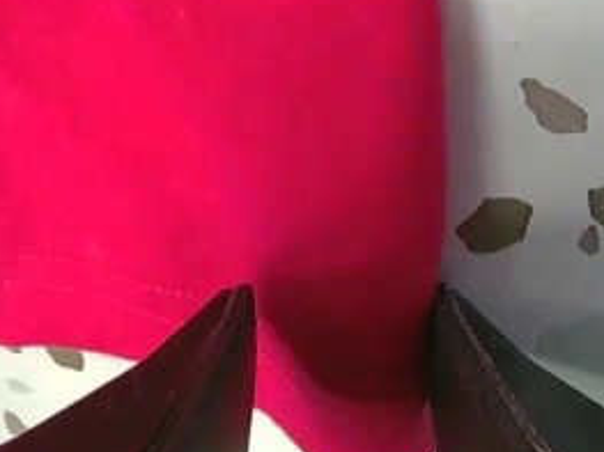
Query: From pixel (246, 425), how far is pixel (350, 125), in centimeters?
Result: 4.6
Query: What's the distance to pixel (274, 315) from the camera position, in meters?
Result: 0.152
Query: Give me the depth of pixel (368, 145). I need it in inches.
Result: 5.0
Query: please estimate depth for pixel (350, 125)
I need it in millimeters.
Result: 126
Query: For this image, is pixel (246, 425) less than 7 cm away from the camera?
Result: no
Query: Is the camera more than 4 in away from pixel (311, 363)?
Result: yes
